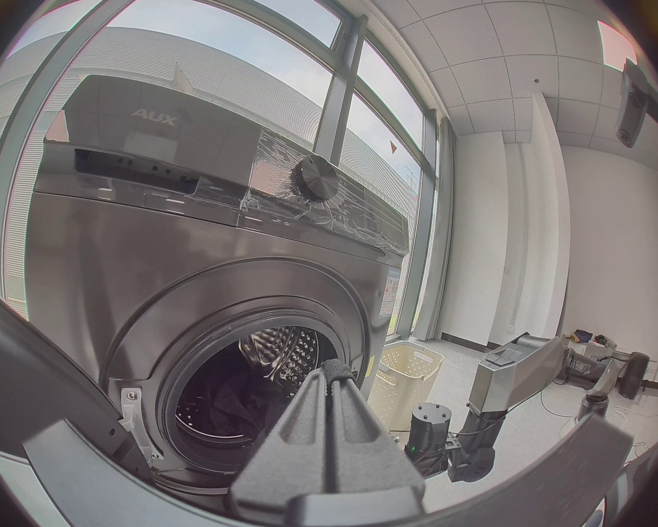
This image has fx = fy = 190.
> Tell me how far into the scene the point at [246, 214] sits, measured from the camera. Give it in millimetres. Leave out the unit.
175
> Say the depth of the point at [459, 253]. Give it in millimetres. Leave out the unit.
2065
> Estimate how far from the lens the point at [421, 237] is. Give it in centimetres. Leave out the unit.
201.9
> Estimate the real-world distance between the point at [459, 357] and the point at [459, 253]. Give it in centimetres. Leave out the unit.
120.0
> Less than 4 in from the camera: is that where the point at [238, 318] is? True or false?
false
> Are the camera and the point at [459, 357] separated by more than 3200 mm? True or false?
false
